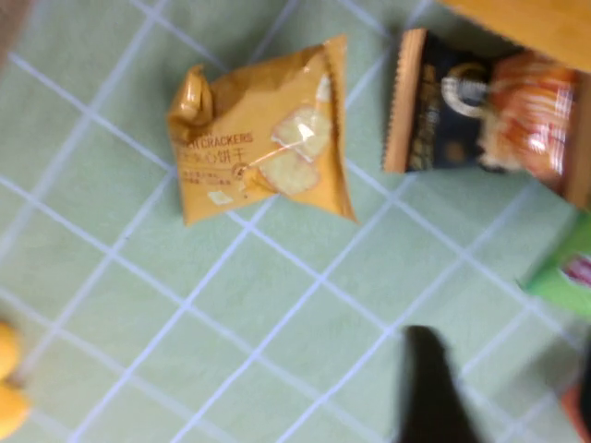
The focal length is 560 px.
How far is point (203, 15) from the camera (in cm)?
22.2
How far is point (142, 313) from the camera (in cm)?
26.1
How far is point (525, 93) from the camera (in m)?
0.19
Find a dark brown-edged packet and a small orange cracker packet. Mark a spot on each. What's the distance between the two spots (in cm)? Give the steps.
Dark brown-edged packet: pixel (443, 111), depth ≈ 21.7 cm
Small orange cracker packet: pixel (259, 138), depth ≈ 21.4 cm
Offset across the image ≈ 7.2 cm
Depth offset = 21.7 − 21.4 = 0.3 cm
Total distance = √(offset across the image² + depth offset²) = √(7.2² + 0.3²) = 7.2 cm
